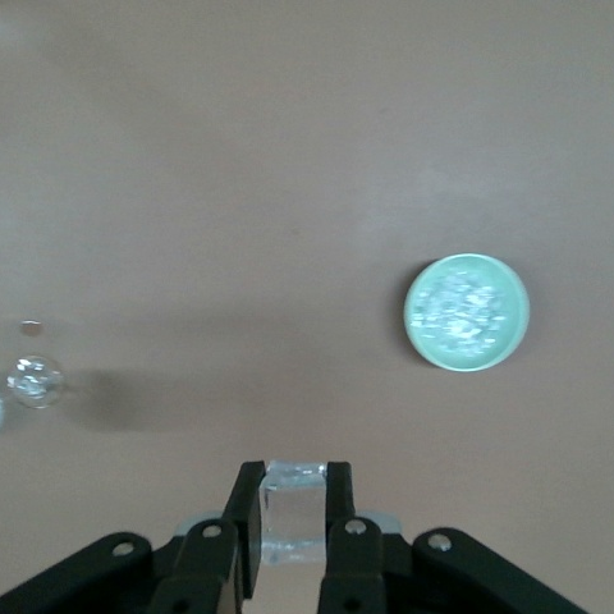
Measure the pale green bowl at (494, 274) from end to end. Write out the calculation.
True size ≈ 14.0 cm
Edges: (404, 312), (528, 312)
Size in pixels = 528 - 404 = 124 px
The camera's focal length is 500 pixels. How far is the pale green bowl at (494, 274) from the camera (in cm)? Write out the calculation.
Distance from the camera = focal length × true size / size in pixels = 500 × 14.0 / 124 = 56.5 cm
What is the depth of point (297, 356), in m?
0.623
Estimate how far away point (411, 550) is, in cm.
11.3
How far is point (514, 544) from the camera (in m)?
0.646
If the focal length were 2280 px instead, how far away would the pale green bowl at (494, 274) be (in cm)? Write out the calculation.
Distance from the camera = focal length × true size / size in pixels = 2280 × 14.0 / 124 = 257.4 cm
